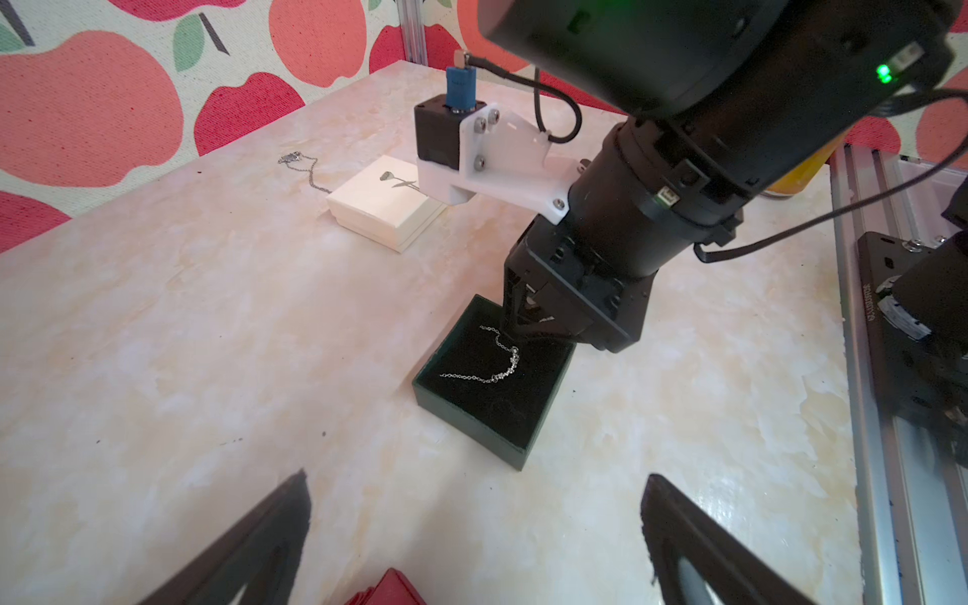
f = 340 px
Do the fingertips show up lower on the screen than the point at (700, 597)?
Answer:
no
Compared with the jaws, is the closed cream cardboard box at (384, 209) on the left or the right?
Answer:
left
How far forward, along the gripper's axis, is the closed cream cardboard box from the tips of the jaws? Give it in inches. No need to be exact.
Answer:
10in
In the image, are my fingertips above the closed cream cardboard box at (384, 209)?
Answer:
no
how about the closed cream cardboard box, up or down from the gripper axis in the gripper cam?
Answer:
up
